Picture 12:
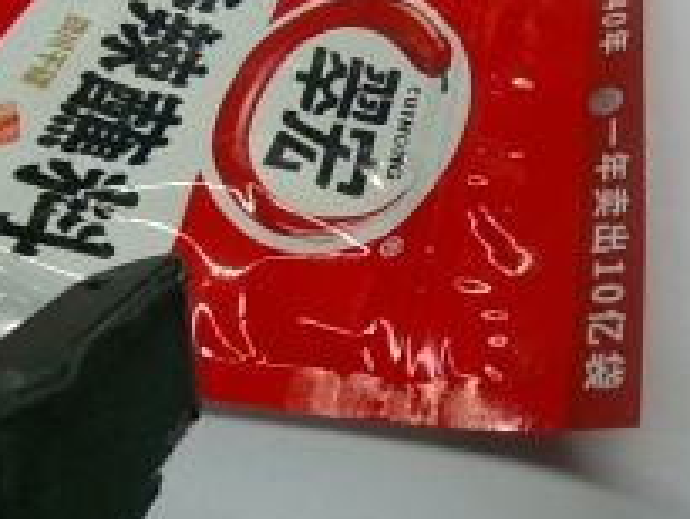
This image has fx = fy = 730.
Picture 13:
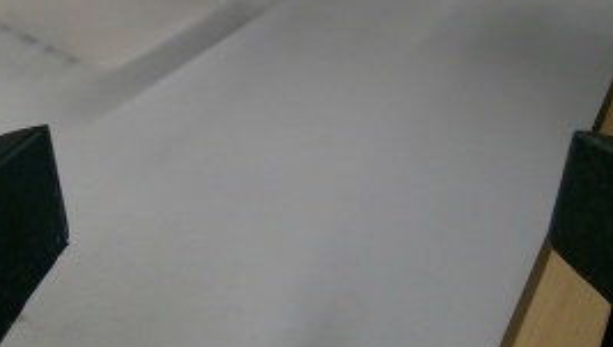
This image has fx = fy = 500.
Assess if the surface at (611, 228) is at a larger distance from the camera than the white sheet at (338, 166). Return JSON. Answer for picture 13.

{"result": false}

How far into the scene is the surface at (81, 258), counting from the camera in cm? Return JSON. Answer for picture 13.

{"result_cm": 19.9}

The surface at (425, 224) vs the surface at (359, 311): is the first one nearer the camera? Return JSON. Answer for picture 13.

{"result": false}

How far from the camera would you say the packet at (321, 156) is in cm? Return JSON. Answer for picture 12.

{"result_cm": 18.4}

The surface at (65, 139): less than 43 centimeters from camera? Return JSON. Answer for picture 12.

{"result": true}

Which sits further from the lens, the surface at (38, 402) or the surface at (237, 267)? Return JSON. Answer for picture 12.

{"result": "surface at (237, 267)"}

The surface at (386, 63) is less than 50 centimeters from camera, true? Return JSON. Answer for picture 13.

{"result": true}

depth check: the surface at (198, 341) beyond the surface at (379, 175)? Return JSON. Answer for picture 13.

{"result": false}

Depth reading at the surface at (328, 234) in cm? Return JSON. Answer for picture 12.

{"result_cm": 17.1}

